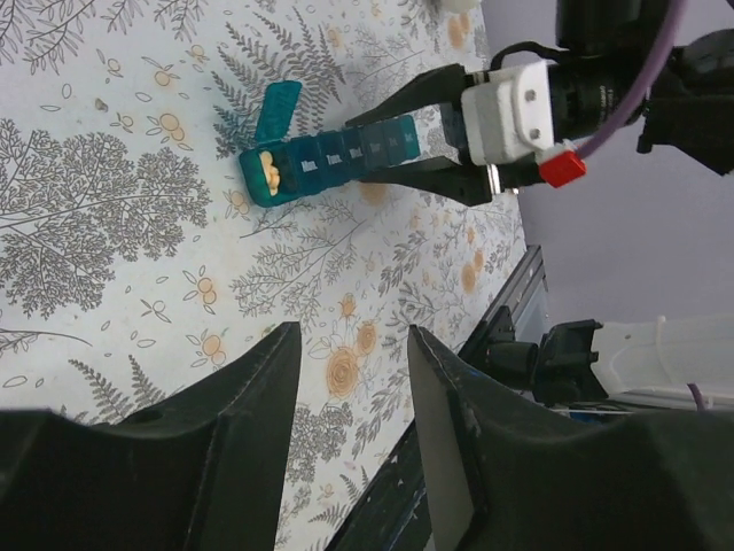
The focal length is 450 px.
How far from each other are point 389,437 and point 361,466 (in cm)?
4.5

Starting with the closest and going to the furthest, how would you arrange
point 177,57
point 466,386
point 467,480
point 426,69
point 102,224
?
point 467,480 < point 466,386 < point 102,224 < point 177,57 < point 426,69

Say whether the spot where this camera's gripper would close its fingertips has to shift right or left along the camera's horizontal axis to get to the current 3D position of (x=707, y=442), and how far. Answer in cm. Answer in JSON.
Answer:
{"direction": "right", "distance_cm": 2.7}

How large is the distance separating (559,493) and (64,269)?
233 millimetres

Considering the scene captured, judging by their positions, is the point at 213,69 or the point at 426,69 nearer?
the point at 213,69

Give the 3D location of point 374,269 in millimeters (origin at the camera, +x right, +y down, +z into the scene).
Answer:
(15, -9, 409)

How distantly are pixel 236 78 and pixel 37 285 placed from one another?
0.17 meters

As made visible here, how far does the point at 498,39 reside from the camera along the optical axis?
2.163 ft

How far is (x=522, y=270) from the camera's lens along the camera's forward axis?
728 mm

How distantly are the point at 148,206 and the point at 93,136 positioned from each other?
0.04 m

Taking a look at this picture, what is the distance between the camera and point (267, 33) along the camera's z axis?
0.31 meters

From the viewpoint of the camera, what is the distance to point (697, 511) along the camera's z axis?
0.096 feet

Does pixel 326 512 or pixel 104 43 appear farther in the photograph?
pixel 326 512

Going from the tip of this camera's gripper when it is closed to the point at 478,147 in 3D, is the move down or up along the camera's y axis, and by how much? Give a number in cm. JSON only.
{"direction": "up", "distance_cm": 9.0}

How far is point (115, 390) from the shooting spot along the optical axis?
0.748ft

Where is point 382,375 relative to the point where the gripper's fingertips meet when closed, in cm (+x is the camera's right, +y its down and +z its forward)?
(2.4, 7.0, 26.4)

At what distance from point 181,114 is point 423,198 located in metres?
0.28

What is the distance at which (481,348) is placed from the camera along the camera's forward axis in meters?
0.58

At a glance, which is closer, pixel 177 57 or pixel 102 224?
pixel 102 224

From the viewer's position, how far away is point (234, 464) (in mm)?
67

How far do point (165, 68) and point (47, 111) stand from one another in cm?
7.2

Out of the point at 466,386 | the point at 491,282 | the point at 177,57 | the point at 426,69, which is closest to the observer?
the point at 466,386

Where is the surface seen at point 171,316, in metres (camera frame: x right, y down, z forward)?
(-0.106, 0.021, 0.254)

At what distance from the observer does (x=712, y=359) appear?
0.41 meters

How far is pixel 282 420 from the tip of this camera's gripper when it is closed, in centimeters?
4.8

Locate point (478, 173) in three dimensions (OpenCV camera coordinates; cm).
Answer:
(8.0, -7.0, 29.9)

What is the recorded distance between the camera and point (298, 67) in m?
0.34
